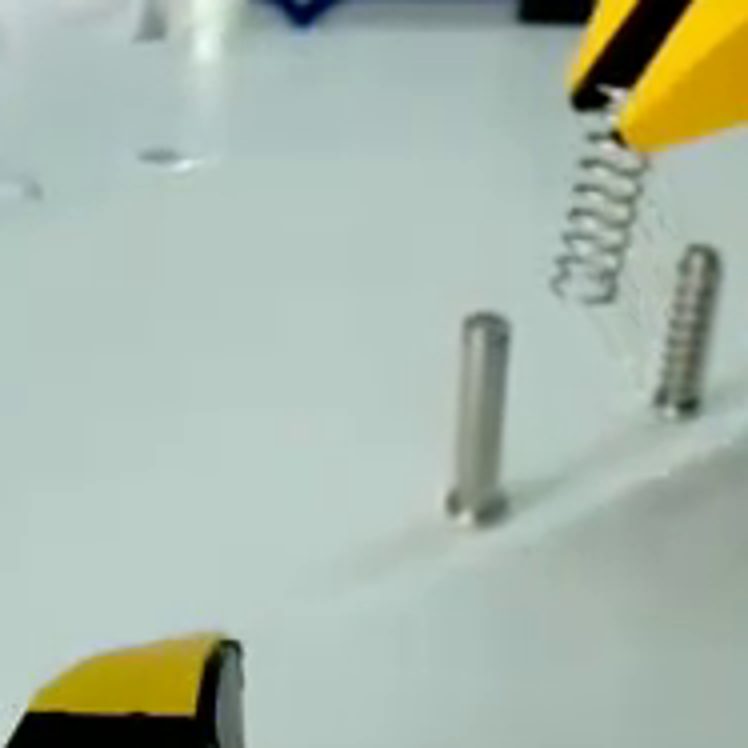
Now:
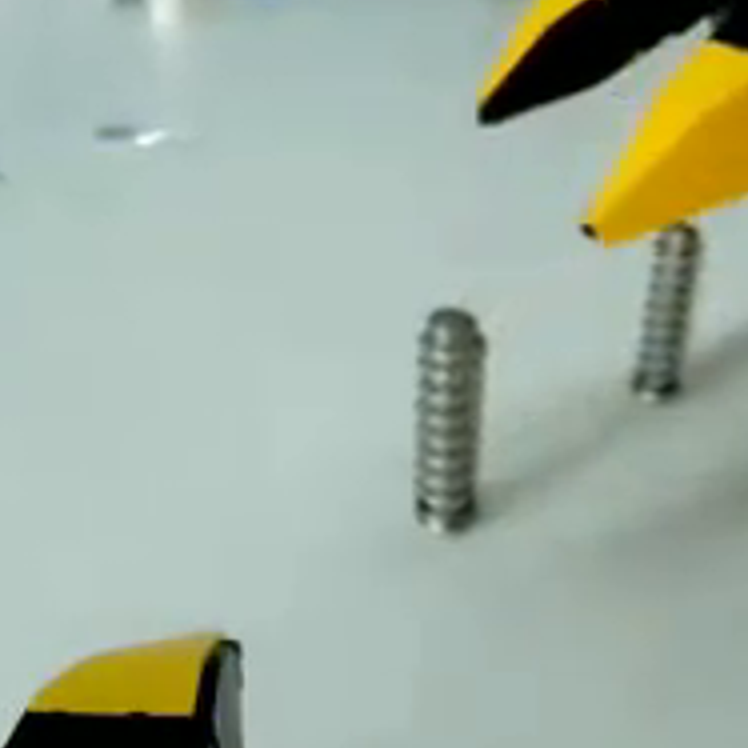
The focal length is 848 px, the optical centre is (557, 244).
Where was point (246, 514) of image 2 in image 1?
[272, 509]
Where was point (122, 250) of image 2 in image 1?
[160, 264]
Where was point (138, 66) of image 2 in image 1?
[177, 93]
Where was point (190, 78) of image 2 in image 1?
[229, 106]
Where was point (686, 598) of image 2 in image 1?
[698, 600]
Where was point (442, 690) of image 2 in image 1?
[455, 678]
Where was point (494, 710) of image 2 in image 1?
[505, 698]
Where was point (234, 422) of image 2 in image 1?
[264, 425]
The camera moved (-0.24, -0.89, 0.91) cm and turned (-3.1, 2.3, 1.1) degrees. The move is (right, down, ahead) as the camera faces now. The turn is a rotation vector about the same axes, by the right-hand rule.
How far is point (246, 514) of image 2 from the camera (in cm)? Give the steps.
Same point in image 1: (272, 509)
Lens distortion: too large to triangulate
Depth by eye ~ 20.1 cm
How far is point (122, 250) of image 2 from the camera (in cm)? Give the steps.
Same point in image 1: (160, 264)
Lens distortion: too large to triangulate
Depth by eye ~ 33.2 cm
